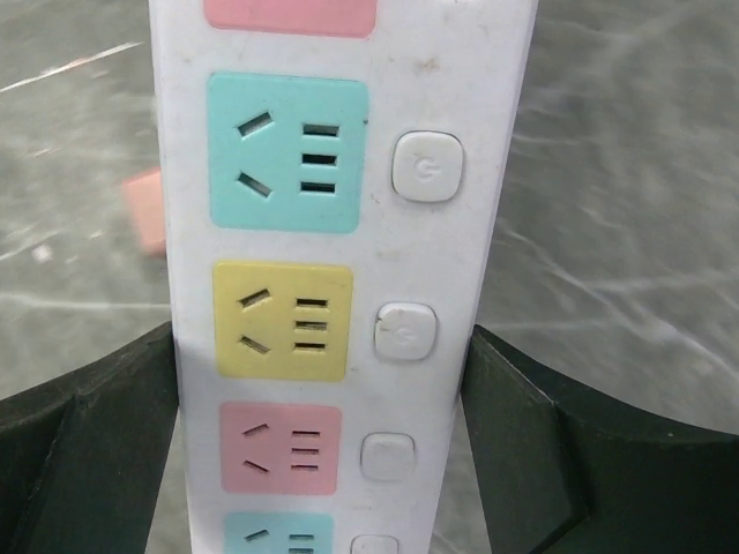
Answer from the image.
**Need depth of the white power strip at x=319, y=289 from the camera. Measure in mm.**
124 mm

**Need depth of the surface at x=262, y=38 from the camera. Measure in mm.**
103 mm

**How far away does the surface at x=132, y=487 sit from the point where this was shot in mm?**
108 mm

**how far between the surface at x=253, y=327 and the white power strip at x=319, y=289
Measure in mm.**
20 mm

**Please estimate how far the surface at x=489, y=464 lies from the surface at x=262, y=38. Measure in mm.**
107 mm

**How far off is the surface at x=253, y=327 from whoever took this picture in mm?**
126 mm

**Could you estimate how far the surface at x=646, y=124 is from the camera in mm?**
270 mm

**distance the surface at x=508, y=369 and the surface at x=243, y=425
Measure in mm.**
73 mm

